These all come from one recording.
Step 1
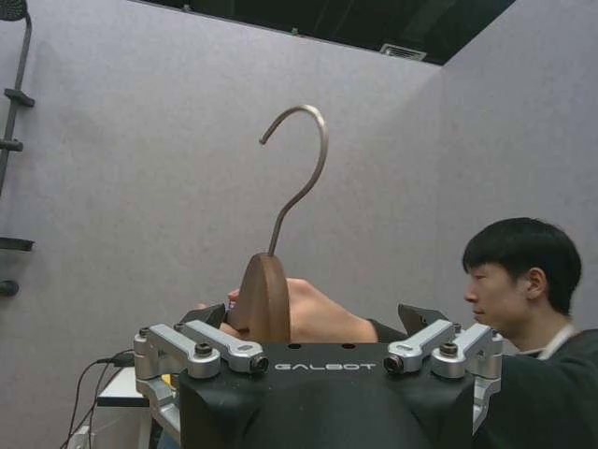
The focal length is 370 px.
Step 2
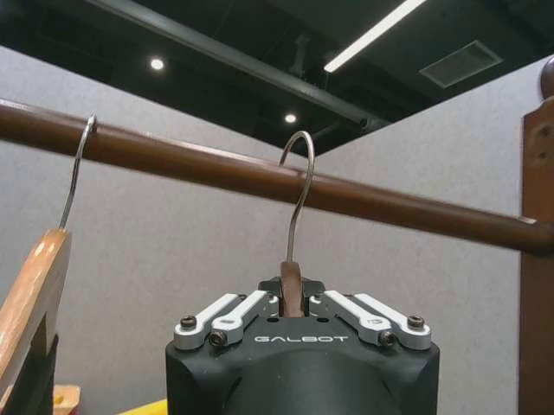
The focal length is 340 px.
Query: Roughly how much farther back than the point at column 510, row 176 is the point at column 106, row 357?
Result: It's 0.25 m deeper.
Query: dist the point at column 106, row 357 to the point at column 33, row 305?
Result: Straight line: 0.88 m.
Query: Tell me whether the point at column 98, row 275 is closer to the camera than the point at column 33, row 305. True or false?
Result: false
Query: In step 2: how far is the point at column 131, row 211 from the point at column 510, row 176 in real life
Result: Approximately 0.90 m.
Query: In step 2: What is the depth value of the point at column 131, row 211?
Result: 0.94 m.
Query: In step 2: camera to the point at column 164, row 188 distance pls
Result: I'd estimate 0.98 m.
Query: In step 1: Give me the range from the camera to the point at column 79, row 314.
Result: That's 1.37 m.
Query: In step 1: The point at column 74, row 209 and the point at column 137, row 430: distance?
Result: Just about 0.87 m.
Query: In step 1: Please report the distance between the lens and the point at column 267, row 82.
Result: 1.62 m from the camera.
